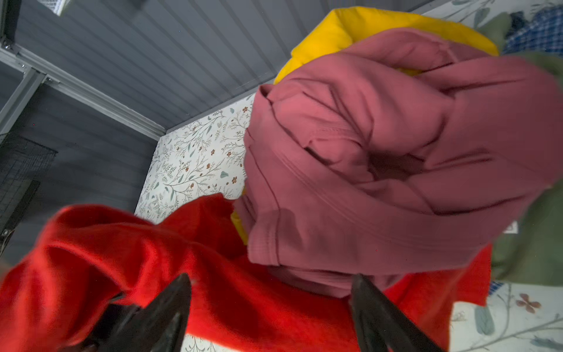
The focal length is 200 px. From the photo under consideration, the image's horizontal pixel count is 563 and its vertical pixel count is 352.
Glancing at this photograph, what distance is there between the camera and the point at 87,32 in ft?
1.59

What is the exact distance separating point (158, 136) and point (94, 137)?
21.4cm

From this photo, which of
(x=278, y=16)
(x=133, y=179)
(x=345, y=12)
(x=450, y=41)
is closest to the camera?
(x=450, y=41)

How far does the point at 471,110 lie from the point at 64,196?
0.92 meters

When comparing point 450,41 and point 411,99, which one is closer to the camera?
point 411,99

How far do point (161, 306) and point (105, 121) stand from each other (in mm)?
890

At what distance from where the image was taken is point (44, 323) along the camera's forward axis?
0.371 feet

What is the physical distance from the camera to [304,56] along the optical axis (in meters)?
0.23

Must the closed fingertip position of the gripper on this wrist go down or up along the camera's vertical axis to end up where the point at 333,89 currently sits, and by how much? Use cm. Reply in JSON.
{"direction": "up", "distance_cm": 11.3}

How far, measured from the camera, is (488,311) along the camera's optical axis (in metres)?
0.19

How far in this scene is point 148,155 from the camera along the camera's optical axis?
2.731ft

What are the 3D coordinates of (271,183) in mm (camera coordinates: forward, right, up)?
(165, 0, -9)

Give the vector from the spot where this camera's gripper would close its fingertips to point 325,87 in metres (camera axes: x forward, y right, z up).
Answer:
(0.065, 0.044, 0.114)

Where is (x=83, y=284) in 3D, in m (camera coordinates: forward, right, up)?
(0.124, -0.119, -0.067)

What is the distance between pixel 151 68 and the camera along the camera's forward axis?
56.9 centimetres

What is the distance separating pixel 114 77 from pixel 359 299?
817 millimetres

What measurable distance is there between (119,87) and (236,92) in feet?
1.31

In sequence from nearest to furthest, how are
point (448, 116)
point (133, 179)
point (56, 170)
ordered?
1. point (448, 116)
2. point (56, 170)
3. point (133, 179)

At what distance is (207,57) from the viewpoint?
51.3 cm

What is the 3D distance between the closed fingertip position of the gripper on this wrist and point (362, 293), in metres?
0.04

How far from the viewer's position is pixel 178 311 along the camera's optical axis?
81mm

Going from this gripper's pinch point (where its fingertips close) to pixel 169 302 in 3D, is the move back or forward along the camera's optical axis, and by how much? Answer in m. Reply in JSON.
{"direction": "back", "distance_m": 0.019}

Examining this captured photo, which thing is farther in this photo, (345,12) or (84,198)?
(84,198)

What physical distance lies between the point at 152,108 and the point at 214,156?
1.276 ft

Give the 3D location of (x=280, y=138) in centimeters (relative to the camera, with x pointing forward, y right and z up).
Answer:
(17.0, 0.7, 2.7)

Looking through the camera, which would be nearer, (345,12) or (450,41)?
(450,41)

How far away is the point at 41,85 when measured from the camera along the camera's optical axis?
1.955 feet
